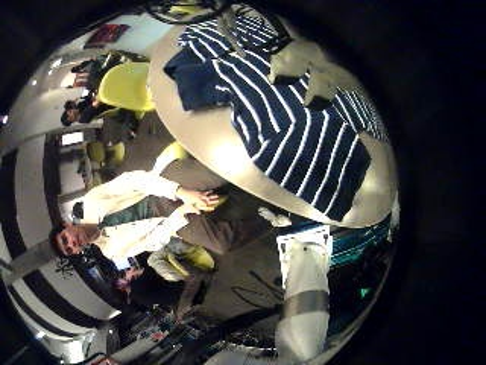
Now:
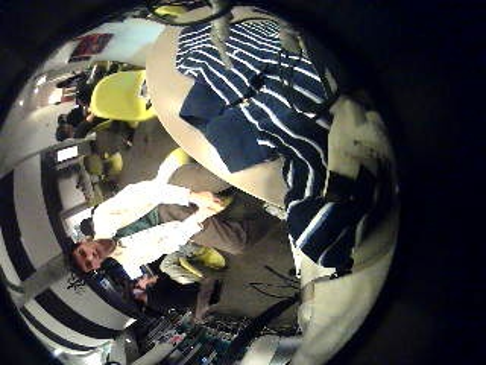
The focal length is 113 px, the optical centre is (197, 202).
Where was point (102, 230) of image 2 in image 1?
[90, 215]
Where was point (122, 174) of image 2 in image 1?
[122, 164]
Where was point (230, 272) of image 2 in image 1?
[217, 275]
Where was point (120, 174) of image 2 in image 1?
[121, 163]
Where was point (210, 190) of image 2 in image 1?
[199, 187]
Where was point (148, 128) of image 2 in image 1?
[153, 120]
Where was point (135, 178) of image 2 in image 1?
[134, 169]
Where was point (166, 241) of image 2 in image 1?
[151, 234]
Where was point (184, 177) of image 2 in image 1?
[176, 170]
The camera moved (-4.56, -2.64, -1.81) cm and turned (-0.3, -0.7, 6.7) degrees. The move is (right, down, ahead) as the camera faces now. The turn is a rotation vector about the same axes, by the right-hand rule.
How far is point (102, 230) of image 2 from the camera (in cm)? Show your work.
Match in image 1: (90, 215)
Lens distortion: too large to triangulate
Estimated depth ≈ 49.8 cm
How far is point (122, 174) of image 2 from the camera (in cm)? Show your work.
Match in image 1: (122, 164)
Lens distortion: too large to triangulate
Estimated depth ≈ 235.6 cm
